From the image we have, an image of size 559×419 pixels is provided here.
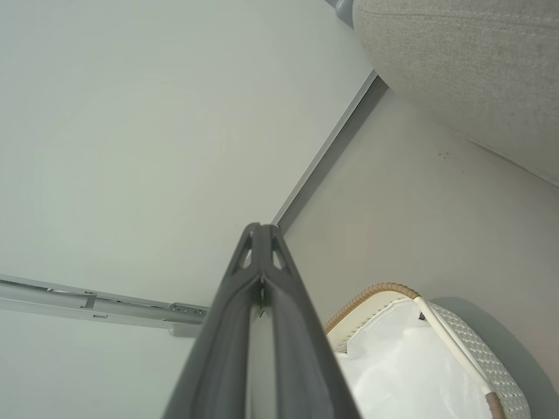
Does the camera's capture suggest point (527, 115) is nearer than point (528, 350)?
Yes

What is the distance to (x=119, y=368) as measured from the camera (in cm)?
66.8

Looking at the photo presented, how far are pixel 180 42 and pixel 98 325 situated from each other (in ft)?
2.378

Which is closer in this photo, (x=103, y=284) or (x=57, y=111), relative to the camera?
(x=57, y=111)

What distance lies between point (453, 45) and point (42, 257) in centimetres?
94.1

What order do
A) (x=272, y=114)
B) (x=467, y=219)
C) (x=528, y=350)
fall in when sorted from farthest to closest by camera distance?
1. (x=272, y=114)
2. (x=467, y=219)
3. (x=528, y=350)

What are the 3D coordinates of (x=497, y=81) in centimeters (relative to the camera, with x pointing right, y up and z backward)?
(15.6, 9.2, -21.4)

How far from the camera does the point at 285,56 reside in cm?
60.7

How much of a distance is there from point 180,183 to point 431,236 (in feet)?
1.826

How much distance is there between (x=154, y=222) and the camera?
745 mm

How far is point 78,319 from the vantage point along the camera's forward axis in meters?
0.698

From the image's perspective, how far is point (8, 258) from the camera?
67.3 cm

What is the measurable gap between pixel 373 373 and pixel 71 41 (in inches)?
31.04

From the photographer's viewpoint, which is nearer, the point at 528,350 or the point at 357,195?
the point at 528,350

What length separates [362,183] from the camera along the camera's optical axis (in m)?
0.703

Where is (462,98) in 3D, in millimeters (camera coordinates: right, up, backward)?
(163, 99, -267)

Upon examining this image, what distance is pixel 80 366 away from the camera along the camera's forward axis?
62.1 cm

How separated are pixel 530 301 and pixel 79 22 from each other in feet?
2.715

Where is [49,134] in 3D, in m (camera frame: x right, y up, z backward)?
(-0.483, 0.158, -0.548)

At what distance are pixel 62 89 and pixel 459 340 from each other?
0.747m

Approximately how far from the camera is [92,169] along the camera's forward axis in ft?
2.024

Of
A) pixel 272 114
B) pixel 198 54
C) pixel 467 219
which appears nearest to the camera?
pixel 467 219

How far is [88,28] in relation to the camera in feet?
1.568
